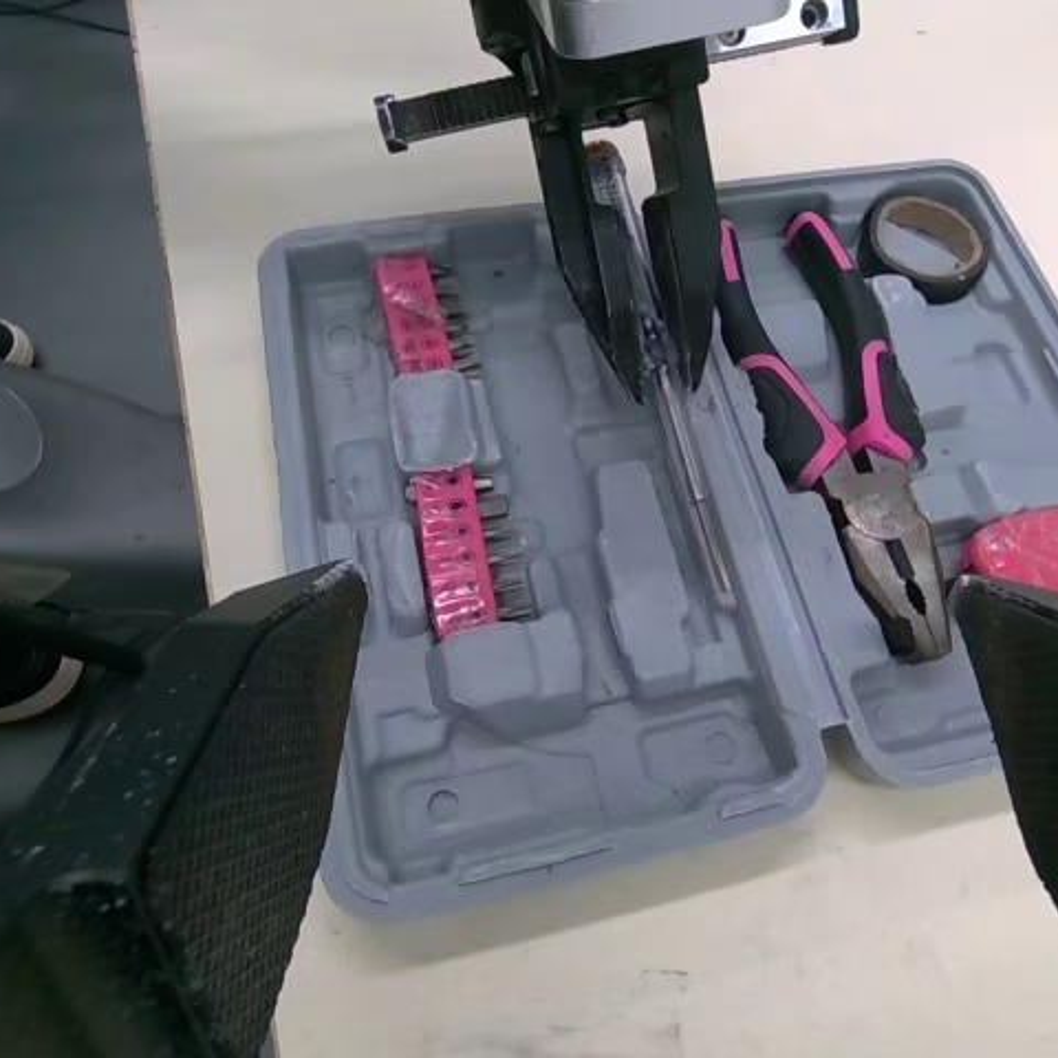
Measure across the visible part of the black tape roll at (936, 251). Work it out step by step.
Real size ≈ 4.2 cm
Opposite edges: (867, 218), (981, 273)
Size in the image = sqrt((981 - 867)^2 + (273 - 218)^2) = 127 px
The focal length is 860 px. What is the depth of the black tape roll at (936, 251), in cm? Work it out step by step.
Distance from the camera = focal length * real size / size in the image = 860 * 4.2 / 127 = 28.4 cm
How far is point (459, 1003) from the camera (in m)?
0.199
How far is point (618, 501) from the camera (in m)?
0.234
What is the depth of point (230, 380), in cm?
26.2
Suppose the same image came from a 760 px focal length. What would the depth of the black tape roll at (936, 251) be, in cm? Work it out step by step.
Distance from the camera = focal length * real size / size in the image = 760 * 4.2 / 127 = 25.1 cm
